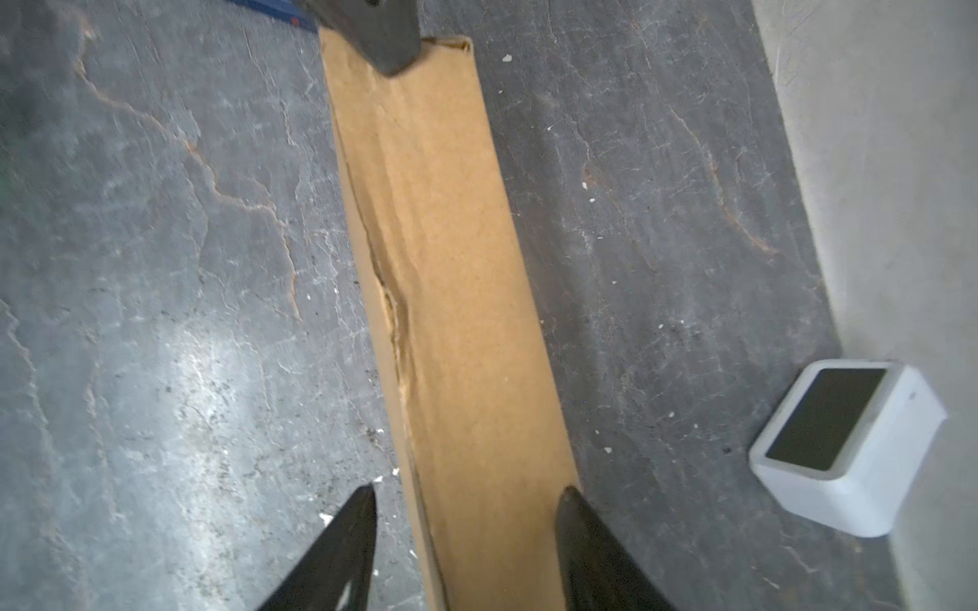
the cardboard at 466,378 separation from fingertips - 3.2 cm
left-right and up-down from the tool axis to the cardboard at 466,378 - right by 0.1 cm, up by 2.9 cm
